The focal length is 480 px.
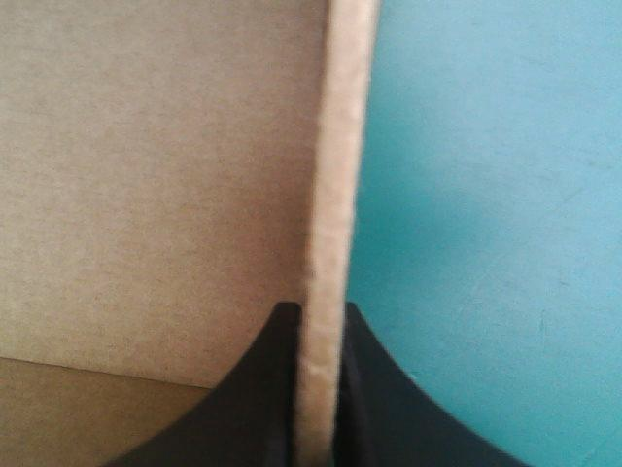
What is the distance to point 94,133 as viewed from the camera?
0.512ft

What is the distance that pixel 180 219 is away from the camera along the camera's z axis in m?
0.160

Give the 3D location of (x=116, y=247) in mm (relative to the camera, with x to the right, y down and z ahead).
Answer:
(-66, 12, 163)

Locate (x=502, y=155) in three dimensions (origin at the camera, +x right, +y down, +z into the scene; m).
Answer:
(0.060, -0.017, 0.151)

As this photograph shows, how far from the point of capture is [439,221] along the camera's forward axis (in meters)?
0.158

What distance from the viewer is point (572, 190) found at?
0.150 m

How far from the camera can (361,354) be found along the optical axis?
0.302 ft

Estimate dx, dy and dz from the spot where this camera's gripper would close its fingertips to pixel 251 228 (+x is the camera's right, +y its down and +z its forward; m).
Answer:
(-0.021, -0.026, 0.037)

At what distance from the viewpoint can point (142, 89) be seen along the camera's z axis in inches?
6.00

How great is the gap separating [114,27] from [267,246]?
8.3cm

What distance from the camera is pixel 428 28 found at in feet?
0.475

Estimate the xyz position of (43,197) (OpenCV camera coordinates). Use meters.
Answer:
(-0.089, -0.005, 0.161)

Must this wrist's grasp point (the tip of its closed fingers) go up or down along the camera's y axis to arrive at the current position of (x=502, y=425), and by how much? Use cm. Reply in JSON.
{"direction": "down", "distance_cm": 4.4}

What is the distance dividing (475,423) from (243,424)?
132 mm

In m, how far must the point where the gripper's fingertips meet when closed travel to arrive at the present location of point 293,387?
0.027

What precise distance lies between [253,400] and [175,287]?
0.315 ft

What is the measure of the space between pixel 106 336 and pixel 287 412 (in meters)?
0.113

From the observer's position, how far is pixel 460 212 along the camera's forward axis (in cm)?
15.6

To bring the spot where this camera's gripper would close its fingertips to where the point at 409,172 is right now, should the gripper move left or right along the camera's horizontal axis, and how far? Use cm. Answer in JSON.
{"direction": "right", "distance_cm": 3.1}

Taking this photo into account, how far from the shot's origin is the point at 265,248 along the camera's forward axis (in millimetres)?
160

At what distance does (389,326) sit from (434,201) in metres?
0.047

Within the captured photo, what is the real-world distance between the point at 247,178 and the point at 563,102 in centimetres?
9.9
